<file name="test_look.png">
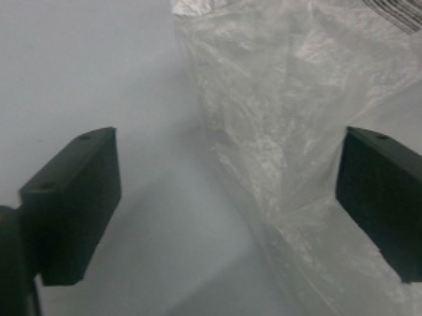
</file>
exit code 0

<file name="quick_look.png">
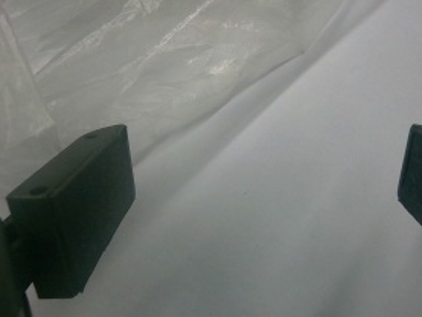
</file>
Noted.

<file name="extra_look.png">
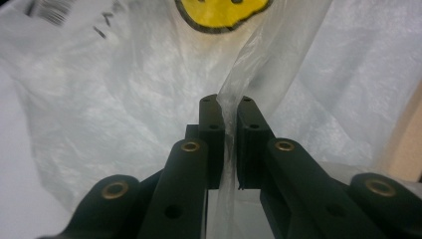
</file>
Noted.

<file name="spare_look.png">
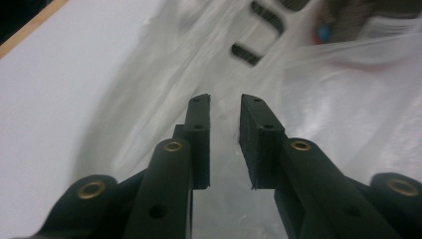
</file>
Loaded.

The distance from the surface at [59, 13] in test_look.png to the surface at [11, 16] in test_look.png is 2.2cm.
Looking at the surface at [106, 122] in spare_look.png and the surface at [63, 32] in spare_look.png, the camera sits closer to the surface at [106, 122] in spare_look.png.
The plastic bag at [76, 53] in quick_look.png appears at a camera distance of 19.3cm.
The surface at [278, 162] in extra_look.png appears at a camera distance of 6.4cm.
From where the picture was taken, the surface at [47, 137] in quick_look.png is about 15.6cm away.
